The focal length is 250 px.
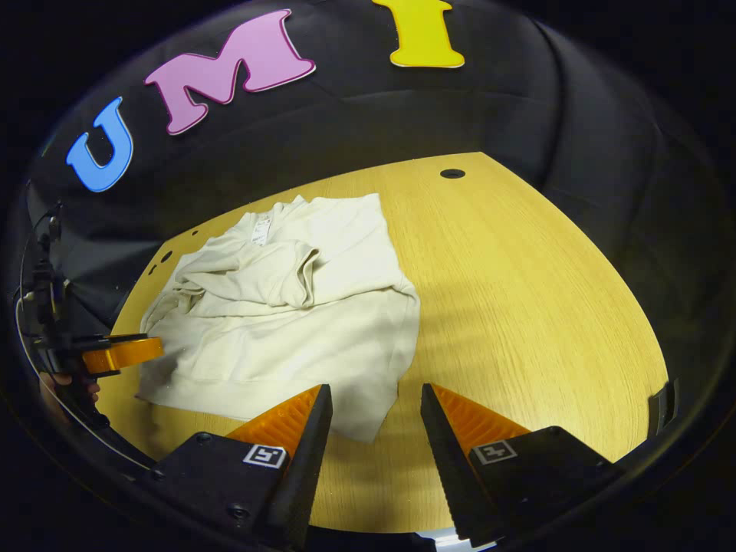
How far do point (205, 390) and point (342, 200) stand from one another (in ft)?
1.484

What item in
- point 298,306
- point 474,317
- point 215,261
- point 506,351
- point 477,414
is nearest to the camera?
point 477,414

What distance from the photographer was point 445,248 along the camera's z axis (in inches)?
12.82

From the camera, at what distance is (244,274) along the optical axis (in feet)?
1.116

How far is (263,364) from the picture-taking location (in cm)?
24.6

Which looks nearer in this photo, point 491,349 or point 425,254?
point 491,349

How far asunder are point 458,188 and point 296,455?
0.507 m

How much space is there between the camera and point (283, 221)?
480 millimetres

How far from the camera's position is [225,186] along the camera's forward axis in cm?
55.1

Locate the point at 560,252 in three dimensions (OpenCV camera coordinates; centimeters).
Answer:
(27.2, -4.0, 26.5)

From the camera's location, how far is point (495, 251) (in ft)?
0.979

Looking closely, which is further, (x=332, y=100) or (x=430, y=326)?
(x=332, y=100)

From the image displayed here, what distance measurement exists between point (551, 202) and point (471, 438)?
0.710m

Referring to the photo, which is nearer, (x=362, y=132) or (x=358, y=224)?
(x=358, y=224)

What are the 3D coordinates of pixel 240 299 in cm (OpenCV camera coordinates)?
(-19.7, 4.0, 34.0)

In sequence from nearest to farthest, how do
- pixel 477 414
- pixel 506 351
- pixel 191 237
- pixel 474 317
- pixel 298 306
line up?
1. pixel 477 414
2. pixel 506 351
3. pixel 474 317
4. pixel 298 306
5. pixel 191 237

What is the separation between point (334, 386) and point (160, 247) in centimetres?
91.7

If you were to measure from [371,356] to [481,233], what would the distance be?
0.828 ft

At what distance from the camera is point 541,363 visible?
180 mm

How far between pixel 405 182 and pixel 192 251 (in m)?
0.575

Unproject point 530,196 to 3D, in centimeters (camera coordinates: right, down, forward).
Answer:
(31.0, -17.4, 37.0)

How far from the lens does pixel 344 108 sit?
0.423 metres

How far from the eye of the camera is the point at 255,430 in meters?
0.083
